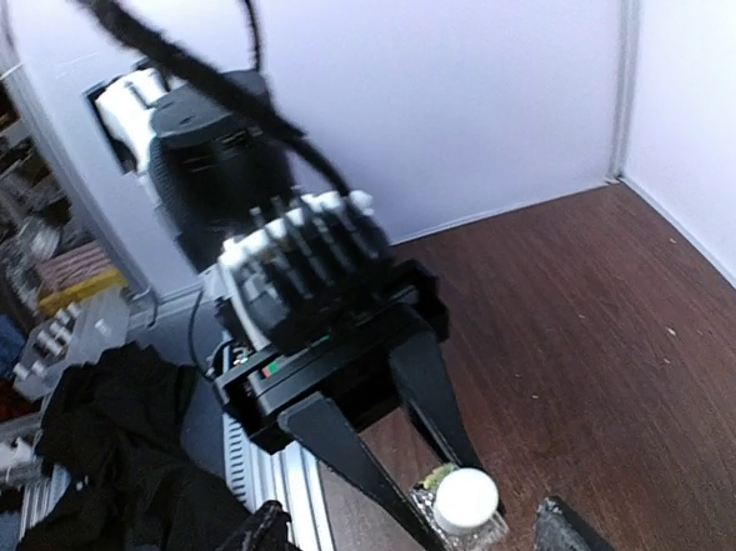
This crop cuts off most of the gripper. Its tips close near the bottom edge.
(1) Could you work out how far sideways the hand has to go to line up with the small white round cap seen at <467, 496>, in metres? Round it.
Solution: Right by 0.02 m
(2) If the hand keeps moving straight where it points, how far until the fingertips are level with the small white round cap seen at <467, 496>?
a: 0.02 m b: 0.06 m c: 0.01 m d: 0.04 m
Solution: a
